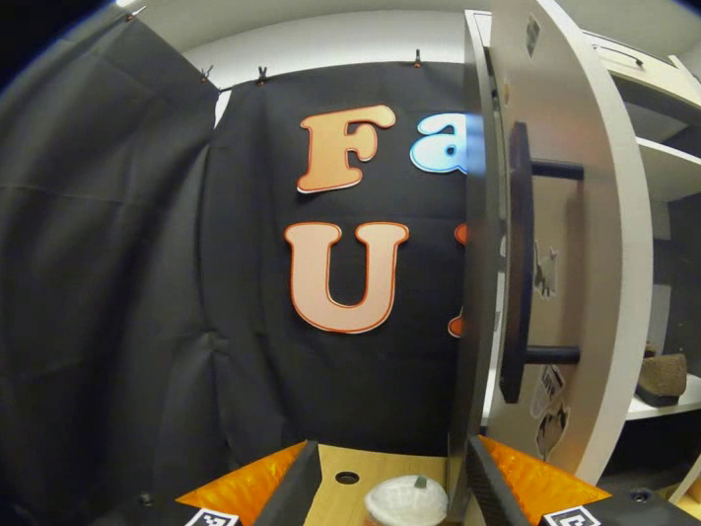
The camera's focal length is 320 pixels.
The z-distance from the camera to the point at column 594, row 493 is 5.2 centimetres.
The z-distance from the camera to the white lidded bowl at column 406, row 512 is 32.0 centimetres.
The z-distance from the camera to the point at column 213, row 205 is 81.9 centimetres.
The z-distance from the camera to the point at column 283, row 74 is 99.6 centimetres.
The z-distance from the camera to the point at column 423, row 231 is 77.9 centimetres.
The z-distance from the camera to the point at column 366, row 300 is 80.2 centimetres.
